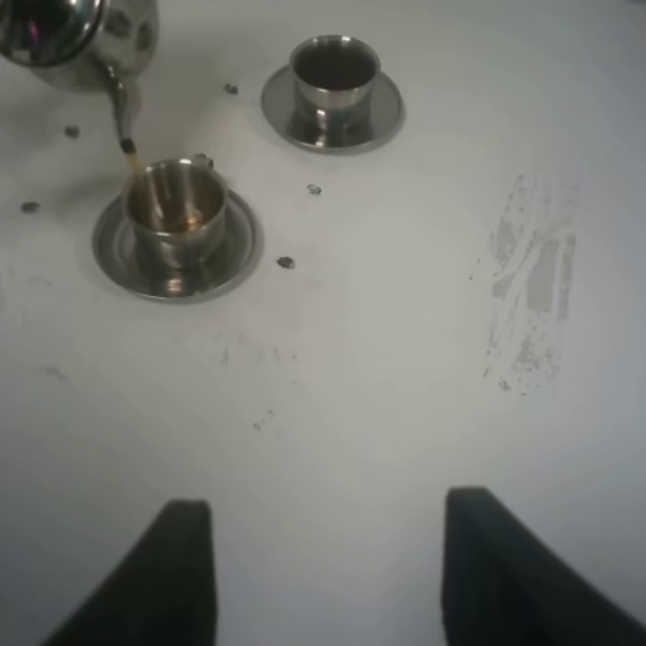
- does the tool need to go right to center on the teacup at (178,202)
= no
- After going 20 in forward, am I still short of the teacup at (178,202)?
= no
